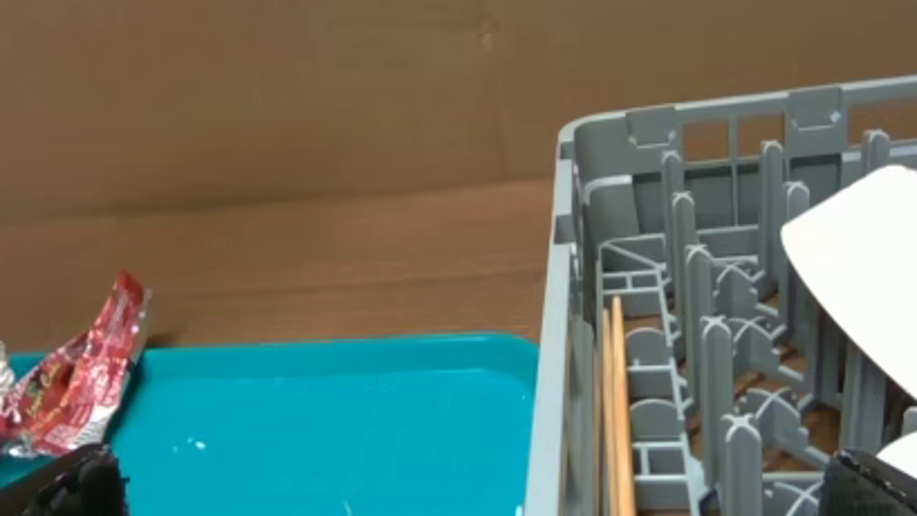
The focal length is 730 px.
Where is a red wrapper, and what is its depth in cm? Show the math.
Position in the image: (54, 411)
Edge pixels: (17, 451), (144, 322)
Size in pixels = sqrt((144 - 17)^2 + (451 - 322)^2) = 181 px
True size: about 10.2 cm
Distance from the camera = focal length * true size / size in pixels = 730 * 10.2 / 181 = 41.1 cm
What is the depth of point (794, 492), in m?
0.26
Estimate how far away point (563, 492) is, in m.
0.20
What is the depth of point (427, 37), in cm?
59.9
